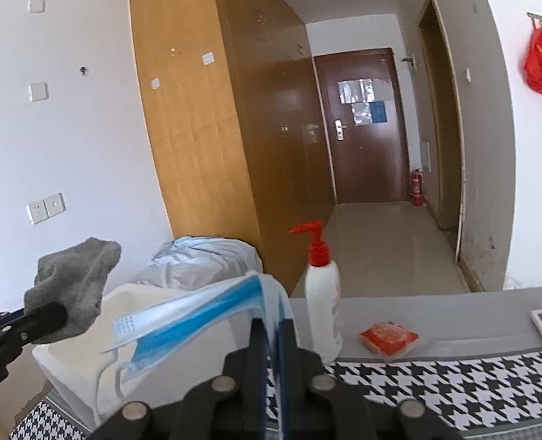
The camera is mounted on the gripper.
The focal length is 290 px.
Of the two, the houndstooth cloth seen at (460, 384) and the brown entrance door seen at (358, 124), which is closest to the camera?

The houndstooth cloth

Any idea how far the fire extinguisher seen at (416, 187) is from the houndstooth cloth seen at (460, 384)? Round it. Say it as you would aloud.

Three hundred forty-eight centimetres

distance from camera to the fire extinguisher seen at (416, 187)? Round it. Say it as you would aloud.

Three hundred thirty centimetres

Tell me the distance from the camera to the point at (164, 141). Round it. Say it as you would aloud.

One hundred fifty-four centimetres

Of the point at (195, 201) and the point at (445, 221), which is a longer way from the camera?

The point at (445, 221)

